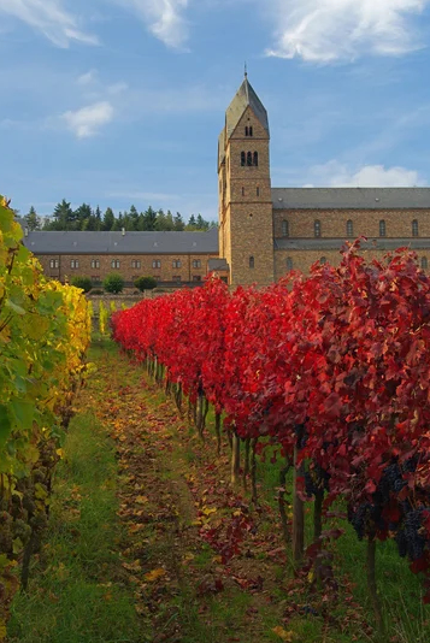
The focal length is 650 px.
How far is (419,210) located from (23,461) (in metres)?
61.3

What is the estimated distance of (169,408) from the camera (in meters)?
13.5

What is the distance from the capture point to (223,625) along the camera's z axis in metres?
4.34

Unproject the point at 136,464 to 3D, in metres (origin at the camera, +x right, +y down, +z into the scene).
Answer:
(-1.03, 1.88, 8.59)

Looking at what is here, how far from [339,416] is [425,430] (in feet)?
1.76

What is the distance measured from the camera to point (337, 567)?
5091mm

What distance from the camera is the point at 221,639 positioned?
13.7ft

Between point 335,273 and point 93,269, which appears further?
point 93,269

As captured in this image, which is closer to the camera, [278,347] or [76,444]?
[278,347]

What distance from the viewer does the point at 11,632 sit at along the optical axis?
381 cm

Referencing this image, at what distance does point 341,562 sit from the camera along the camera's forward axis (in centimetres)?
515

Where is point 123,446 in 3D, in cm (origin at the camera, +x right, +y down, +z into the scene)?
(-134, 182, 954)

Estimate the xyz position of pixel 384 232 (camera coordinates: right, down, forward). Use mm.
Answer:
(15675, -8172, 60597)

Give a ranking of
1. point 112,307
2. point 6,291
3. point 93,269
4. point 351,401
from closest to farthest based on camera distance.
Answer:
point 6,291 < point 351,401 < point 112,307 < point 93,269

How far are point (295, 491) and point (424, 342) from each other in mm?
2217

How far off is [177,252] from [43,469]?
66418 millimetres

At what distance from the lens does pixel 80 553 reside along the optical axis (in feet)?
16.9

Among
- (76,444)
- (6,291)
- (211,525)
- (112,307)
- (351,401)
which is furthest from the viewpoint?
(112,307)

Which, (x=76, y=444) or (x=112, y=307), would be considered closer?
(x=76, y=444)

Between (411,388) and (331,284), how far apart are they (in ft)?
2.81

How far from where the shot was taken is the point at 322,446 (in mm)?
4379

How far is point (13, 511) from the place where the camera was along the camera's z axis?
4.04 metres

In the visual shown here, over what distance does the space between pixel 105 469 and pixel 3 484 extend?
4249 mm
